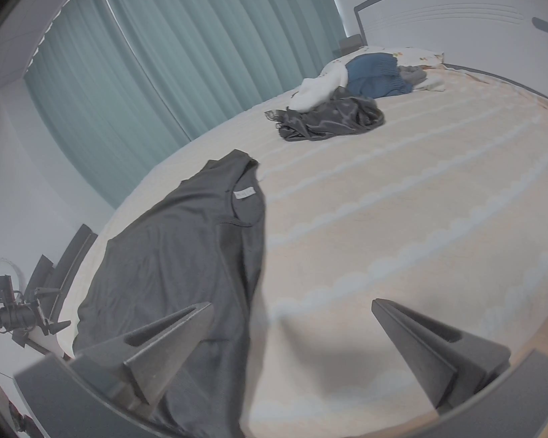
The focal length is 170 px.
Q1. Work out how far point (178, 88) is from the camera's viewpoint.
A. 177 centimeters
B. 121 centimeters
C. 257 centimeters
A1. B.

Q2. Which of point (252, 105) and point (346, 370) is the camera farther from?
A. point (252, 105)
B. point (346, 370)
A2. A.

Q3. Okay, how far behind point (207, 241) does point (213, 73) sit?
A. 59 centimeters
B. 93 centimeters
A3. B.

Q4. Which is nearer to us in this shot, point (366, 84) or point (285, 238)?
A. point (366, 84)
B. point (285, 238)
A4. B.

Q5. Could you tell me how far apart point (346, 370) and point (252, 105) really are?
A. 49 centimeters
B. 174 centimeters
C. 26 centimeters
D. 92 centimeters
A5. B.

